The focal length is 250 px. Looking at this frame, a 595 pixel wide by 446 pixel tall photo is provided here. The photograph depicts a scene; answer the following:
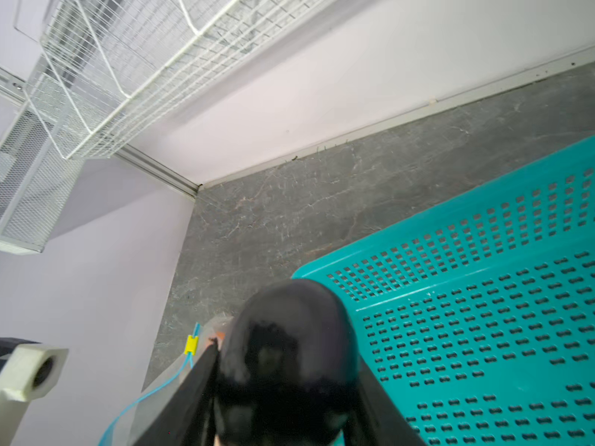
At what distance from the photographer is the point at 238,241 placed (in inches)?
21.16

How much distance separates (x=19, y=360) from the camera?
16.3 cm

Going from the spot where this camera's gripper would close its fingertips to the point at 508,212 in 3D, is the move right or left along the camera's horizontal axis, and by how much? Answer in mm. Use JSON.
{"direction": "right", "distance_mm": 192}

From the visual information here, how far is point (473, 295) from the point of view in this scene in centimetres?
28.9

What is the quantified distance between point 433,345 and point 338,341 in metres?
0.279

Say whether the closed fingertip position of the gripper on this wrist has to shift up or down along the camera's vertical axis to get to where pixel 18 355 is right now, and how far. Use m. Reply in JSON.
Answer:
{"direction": "down", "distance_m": 0.040}

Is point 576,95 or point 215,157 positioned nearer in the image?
point 576,95

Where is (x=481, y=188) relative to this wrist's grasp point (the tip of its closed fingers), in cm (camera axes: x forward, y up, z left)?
(12.8, 7.5, -16.2)

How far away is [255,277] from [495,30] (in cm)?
47.4

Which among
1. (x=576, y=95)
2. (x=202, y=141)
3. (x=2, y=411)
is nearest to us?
(x=2, y=411)

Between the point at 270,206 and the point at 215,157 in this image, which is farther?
the point at 215,157

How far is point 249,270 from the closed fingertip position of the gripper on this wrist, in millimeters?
406

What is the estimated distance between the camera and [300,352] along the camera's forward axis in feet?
0.210

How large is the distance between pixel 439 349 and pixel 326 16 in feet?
1.293

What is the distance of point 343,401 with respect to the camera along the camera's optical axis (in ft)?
0.218

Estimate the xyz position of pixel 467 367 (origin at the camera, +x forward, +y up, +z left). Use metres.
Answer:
(0.271, -0.136, -0.169)

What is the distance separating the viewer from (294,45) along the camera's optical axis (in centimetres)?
35.5

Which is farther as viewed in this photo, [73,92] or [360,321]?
[73,92]

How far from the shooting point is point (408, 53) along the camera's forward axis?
34.9 cm

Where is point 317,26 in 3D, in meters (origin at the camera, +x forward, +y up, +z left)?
(0.331, 0.246, -0.025)

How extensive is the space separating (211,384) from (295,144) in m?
0.503

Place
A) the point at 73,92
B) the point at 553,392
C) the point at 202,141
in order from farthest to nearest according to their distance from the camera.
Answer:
the point at 202,141, the point at 73,92, the point at 553,392

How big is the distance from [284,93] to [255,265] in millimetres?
299

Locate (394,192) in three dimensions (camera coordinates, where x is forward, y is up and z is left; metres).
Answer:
(0.376, 0.042, -0.138)

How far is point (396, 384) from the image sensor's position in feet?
0.978

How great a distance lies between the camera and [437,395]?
0.907ft

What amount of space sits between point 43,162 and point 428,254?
0.564 m
